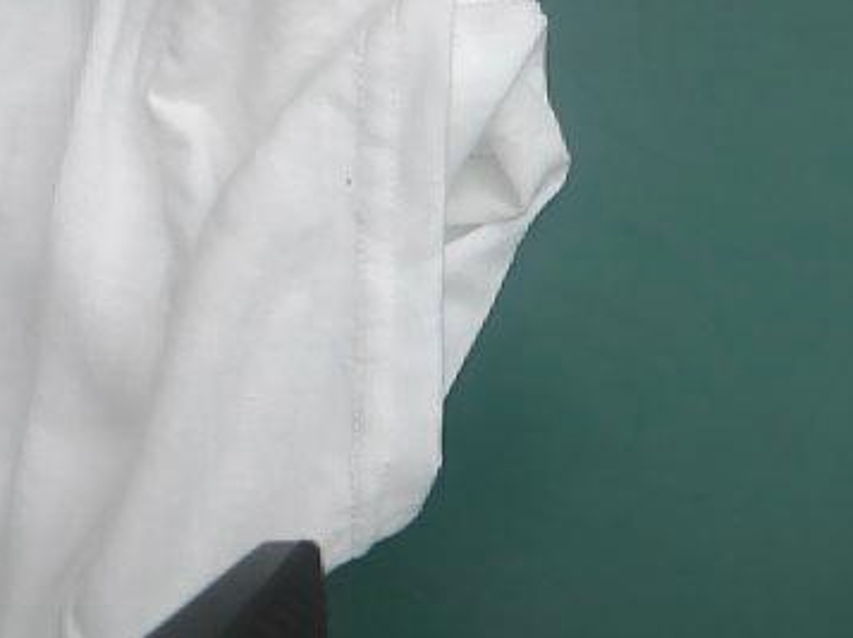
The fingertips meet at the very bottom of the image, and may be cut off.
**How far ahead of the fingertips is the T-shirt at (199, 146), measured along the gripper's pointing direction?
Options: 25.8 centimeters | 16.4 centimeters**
16.4 centimeters

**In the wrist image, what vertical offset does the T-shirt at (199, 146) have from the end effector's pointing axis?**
1.4 centimeters up

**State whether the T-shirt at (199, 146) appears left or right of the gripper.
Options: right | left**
left

